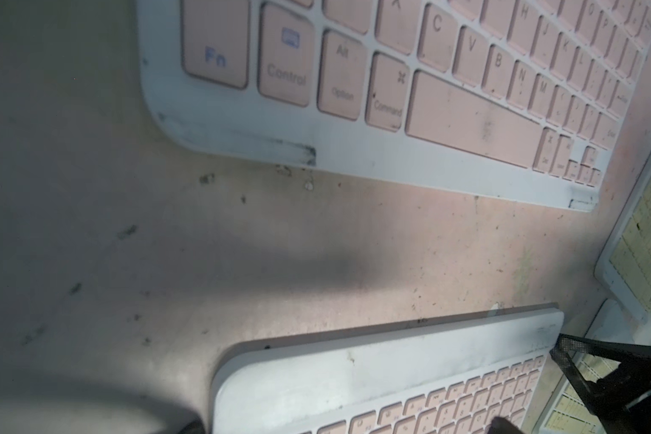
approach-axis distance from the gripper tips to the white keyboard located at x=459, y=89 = 5.5 centimeters
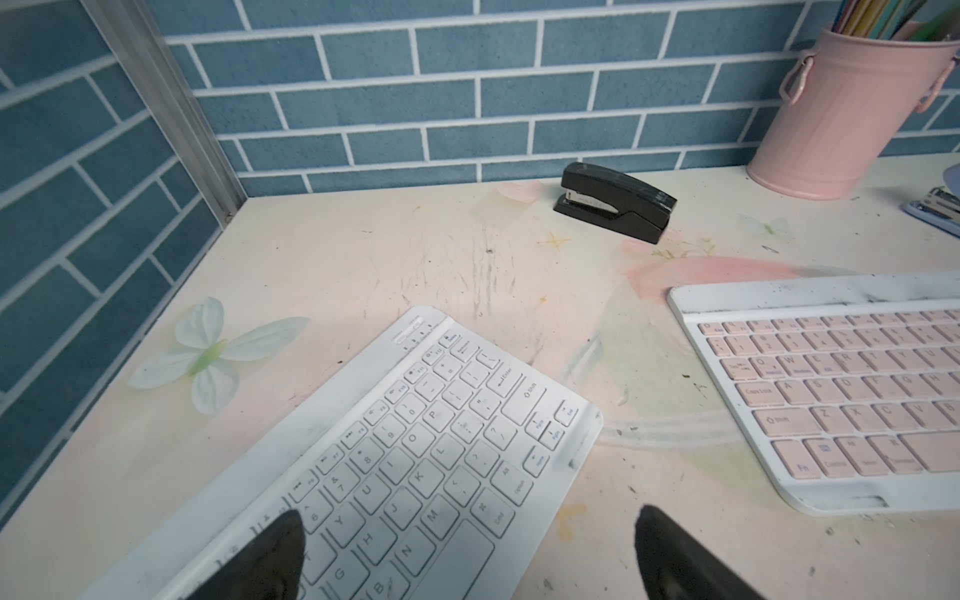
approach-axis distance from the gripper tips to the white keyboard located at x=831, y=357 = 11.5 centimeters
